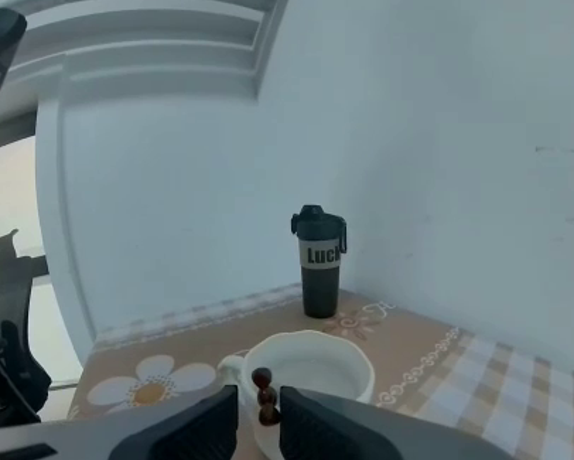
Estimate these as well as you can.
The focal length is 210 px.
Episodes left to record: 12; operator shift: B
What's the camera depth reading for the point at column 369, row 95 in centimetres?
51.5 cm
distance camera the bottle @ column 318, row 263
I need it in centimetres.
37.2 cm
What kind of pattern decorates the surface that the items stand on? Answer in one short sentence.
The surface has a pattern of flowers and checks.
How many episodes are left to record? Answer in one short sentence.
There are 12 episodes left to record.
depth of the point at column 311, row 159
I need it in centimetres.
73.6 cm
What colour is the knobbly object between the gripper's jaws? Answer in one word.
Brown
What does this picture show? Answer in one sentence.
A gripper holds a small brown object by a white cup on a patterned tablecloth, with a dark tumbler standing behind it near a pale wall.
How far off is the cup @ column 310, row 371 from whoever took this picture in centimetres?
15.6 cm
